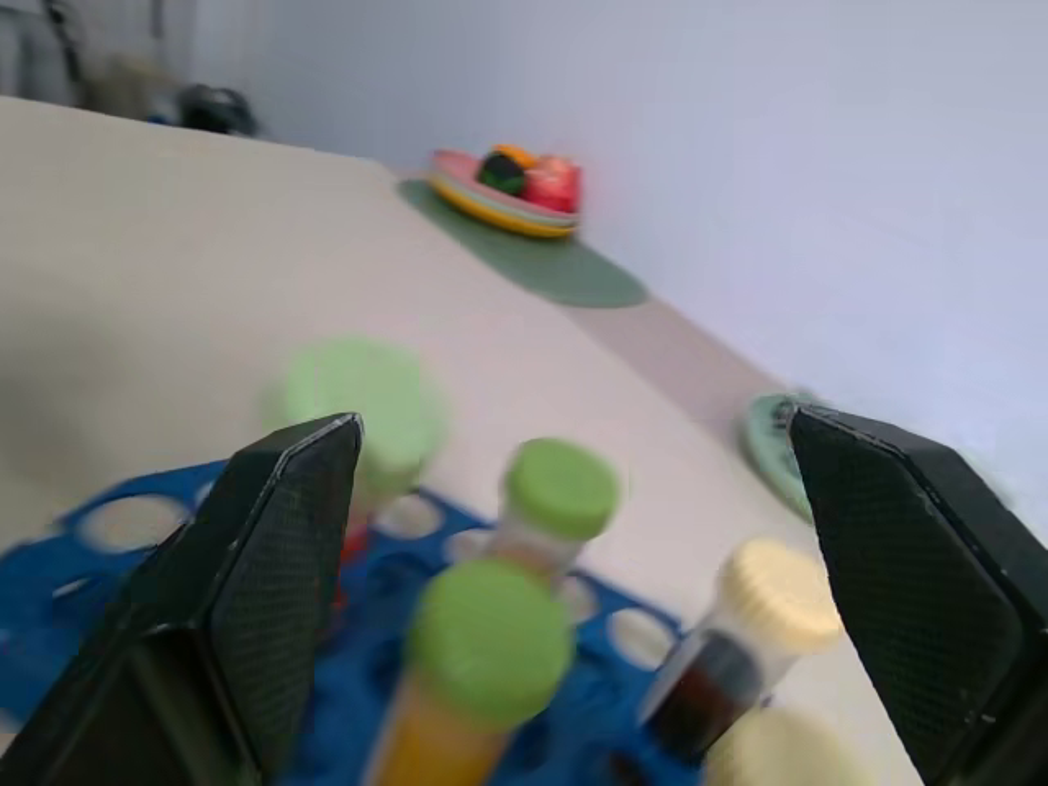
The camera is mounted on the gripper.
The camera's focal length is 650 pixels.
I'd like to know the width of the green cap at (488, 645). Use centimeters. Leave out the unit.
3.3
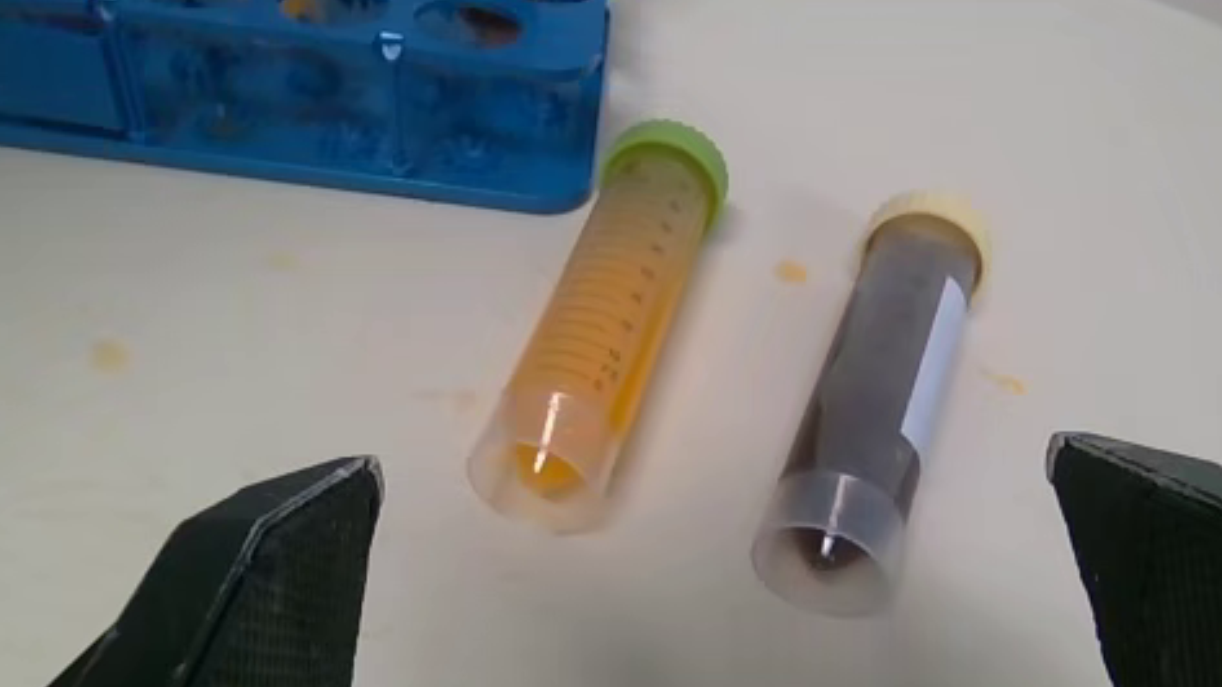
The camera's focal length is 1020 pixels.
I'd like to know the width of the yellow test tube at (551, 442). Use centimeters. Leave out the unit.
2.6
